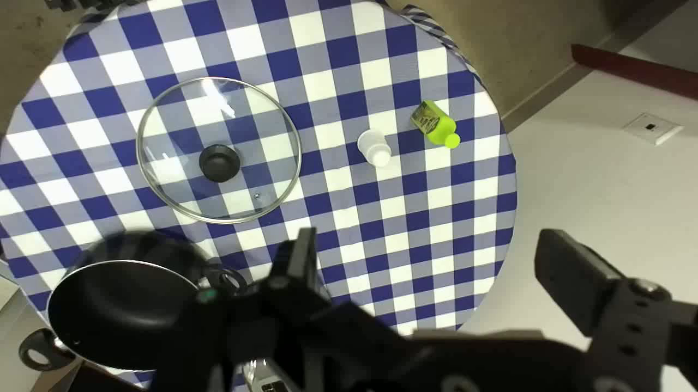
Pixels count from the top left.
1. Which one is closer to the lens, the pot near column 117, row 312 or pixel column 23, row 117, in this image?
Pixel column 23, row 117
2. What's the depth to pixel column 371, row 121, in centimeters?
62.9 cm
3. Pixel column 662, row 301 to pixel column 259, row 37, how far, in centimeters?
54.5 cm
4. Pixel column 252, row 169 — depth, in centimeters?
63.9 cm
5. What is the Euclidean distance between the pot near column 117, row 312 and pixel column 252, row 169, in centimeters?
36.4 cm
6. Estimate how far from the lens pixel column 662, row 301 is. Answer in centimeters.
11.0 cm
7. Check whether the distance from the camera to pixel column 20, row 207 is below 26 cm. (Y/N)
N
